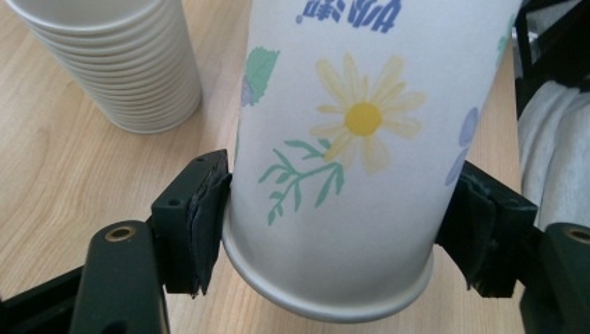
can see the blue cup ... no
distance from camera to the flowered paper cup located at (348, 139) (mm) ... 62
